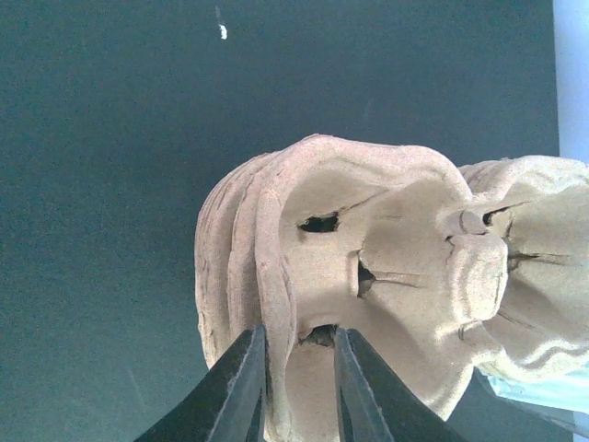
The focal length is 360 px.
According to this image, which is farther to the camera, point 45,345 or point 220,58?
point 220,58

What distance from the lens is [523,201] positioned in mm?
182

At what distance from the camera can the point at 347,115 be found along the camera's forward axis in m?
0.223

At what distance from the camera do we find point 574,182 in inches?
7.01

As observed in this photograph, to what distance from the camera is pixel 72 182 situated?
0.158 m

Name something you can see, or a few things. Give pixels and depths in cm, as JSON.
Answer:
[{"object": "pulp carrier", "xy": [386, 267], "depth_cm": 15.7}]

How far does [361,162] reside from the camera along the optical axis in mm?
112

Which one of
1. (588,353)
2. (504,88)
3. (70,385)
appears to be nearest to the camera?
(70,385)

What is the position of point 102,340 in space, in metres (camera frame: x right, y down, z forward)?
(-0.085, 0.054, 0.162)

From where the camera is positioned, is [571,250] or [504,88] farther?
[504,88]

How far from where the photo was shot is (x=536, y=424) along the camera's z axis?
29.5cm

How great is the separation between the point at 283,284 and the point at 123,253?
0.105 m

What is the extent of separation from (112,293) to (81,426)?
0.059 metres

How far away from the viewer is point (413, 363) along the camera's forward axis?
0.141 metres

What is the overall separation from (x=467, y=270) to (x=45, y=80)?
0.626 ft

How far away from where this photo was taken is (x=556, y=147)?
32.4 cm

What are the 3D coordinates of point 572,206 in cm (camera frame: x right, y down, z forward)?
(15.2, -0.8, 19.2)

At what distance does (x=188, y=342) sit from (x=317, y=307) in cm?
7.0
